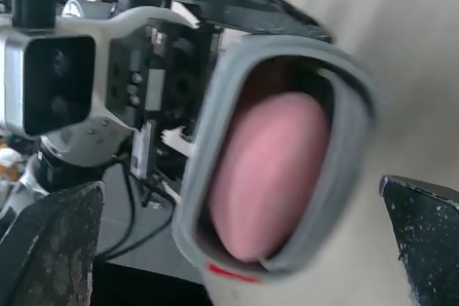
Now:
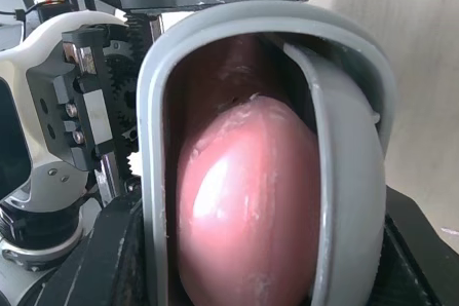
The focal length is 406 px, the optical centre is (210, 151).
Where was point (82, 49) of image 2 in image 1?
[160, 34]
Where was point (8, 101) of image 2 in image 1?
[92, 57]
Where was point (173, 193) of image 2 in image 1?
[220, 150]
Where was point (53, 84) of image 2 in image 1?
[131, 55]
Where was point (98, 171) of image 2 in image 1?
[138, 132]
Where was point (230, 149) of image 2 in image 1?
[266, 128]
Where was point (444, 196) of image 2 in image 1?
hidden
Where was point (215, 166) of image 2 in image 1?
[254, 137]
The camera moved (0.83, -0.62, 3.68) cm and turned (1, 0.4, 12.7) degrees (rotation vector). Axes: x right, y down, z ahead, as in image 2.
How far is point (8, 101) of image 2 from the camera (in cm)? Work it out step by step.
Same point in image 1: (92, 57)
Lens distortion: small
With the camera's turn undone = (92, 57) rotated by (-1, -0.4, -12.7) degrees = (72, 93)
Disparity in x = 72 - 8 = 64 px
Pixels from centre = 72 - 210 = -138 px
Depth = (focal length · move right - pixels from centre · move ahead) / disparity = (406 · 0.83 - (-138) · 3.68) / 64 = (336.98 - (-507.84)) / 64 = 844.82 / 64 = 13.2 cm
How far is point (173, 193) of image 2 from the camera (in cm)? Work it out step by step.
Same point in image 1: (220, 150)
Lens distortion: small
With the camera's turn undone = (220, 150) rotated by (-1, -0.4, -12.7) degrees = (218, 155)
Disparity in x = 218 - 173 = 45 px
Pixels from centre = 218 - 210 = 8 px
Depth = (focal length · move right - pixels from centre · move ahead) / disparity = (406 · 0.83 - 8 · 3.68) / 45 = (336.98 - 29.44) / 45 = 307.54 / 45 = 6.8 cm
